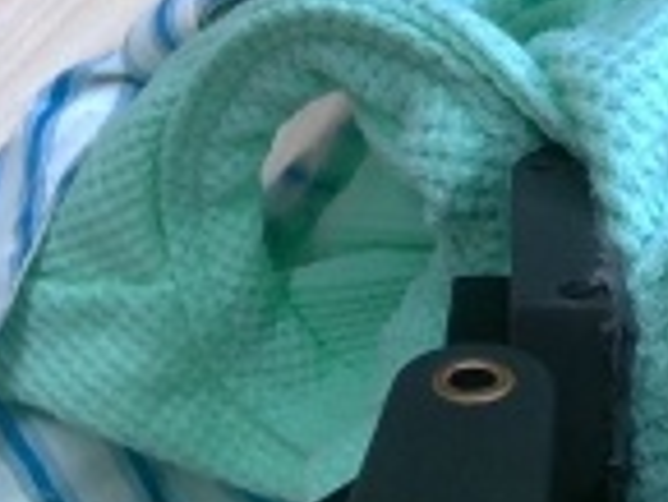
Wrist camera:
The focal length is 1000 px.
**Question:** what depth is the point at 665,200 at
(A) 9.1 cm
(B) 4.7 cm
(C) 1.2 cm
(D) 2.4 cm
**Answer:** A

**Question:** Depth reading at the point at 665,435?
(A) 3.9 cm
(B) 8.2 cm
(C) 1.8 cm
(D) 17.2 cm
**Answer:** B

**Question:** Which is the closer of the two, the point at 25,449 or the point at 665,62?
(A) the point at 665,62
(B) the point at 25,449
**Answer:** A

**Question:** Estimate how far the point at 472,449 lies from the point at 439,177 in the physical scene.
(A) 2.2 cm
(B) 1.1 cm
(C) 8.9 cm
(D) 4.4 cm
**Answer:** D

